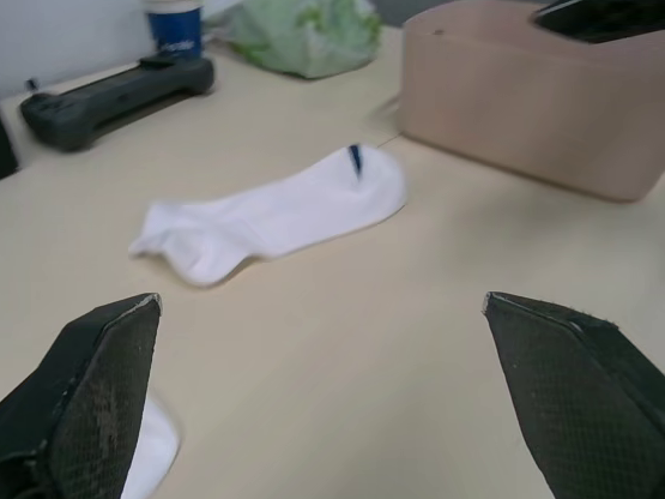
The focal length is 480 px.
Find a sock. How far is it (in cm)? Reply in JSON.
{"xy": [355, 187], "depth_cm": 39.4}
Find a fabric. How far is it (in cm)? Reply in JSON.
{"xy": [157, 439], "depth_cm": 23.3}
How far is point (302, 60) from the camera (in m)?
0.62
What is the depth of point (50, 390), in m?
0.06
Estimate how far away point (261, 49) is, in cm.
67.5
